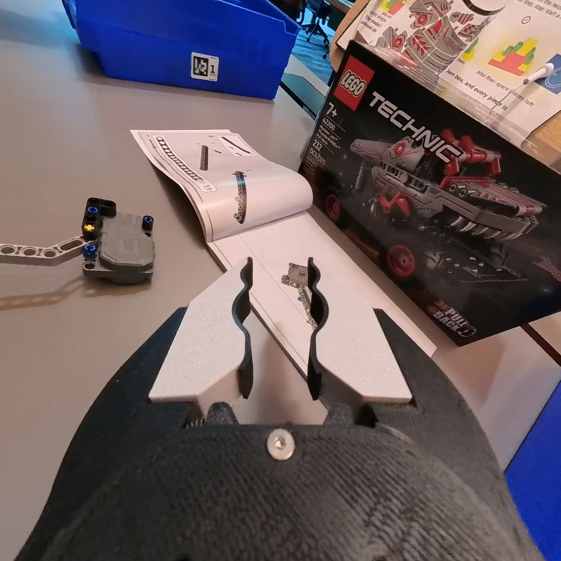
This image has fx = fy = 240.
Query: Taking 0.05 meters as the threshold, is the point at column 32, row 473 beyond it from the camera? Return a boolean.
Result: True
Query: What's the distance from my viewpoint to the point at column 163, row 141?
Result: About 0.271 meters
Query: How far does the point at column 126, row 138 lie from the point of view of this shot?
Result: About 0.256 meters
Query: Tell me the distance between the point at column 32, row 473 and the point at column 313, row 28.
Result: About 6.084 meters
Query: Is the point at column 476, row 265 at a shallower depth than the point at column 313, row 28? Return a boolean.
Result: True
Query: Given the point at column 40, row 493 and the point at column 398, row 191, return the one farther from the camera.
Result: The point at column 398, row 191
